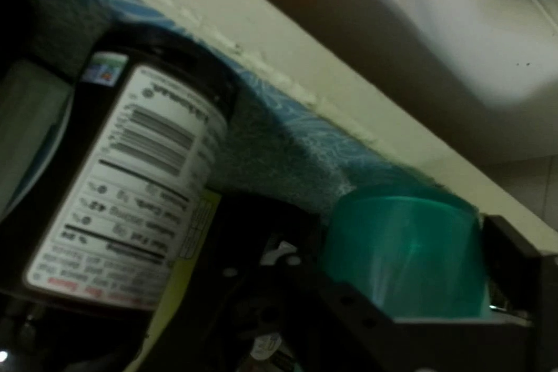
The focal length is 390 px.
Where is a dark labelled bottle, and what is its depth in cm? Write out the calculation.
Pixel: (131, 173)
Endpoints: (59, 306), (171, 32)
Apparent size = √((171 - 59)² + (306 - 32)²) = 296 px
Physical size ≈ 7.7 cm
Depth = focal length × physical size / apparent size = 390 × 7.7 / 296 = 10.1 cm
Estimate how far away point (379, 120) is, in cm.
14.9
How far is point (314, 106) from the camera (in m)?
0.13
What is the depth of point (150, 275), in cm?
10.3
